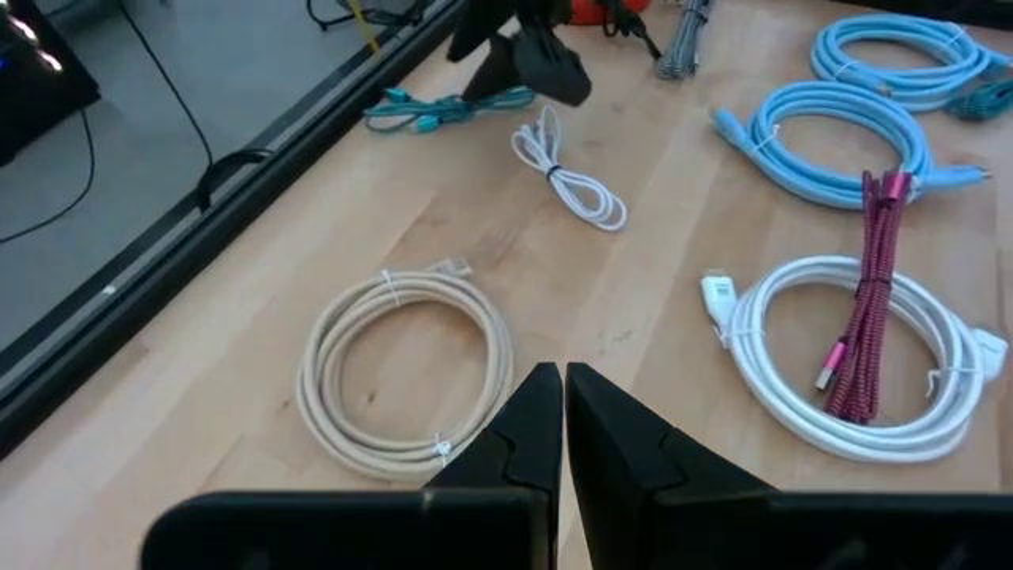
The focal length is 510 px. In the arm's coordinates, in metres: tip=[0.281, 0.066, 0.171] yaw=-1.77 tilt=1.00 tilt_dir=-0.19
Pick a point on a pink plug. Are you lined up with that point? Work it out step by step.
Pink plug: pixel (834, 357)
Where the gripper would land if lowered vertically: (535, 549)
Error right in the image ≈ 0.171 m
Error up in the image ≈ 0.094 m
Image right, in the arm's axes = (cos(yaw), sin(yaw)) = (cos(-1.77), sin(-1.77)) = (-0.198, -0.980)
Image up, in the arm's axes = (-sin(yaw), cos(yaw)) = (0.980, -0.198)
Move = error right × image right + error up × image up = 0.171 × (-0.198, -0.980) + 0.094 × (0.980, -0.198) = (0.058, -0.186) m
Target = tip + move = (0.281, 0.066) + (0.058, -0.186) = (0.339, -0.120) m
Length of the move = √(0.058² + (-0.186)²) = 0.195 m
Lined up (within 0.02 m)? 0.195 ≥ 0.02, so no
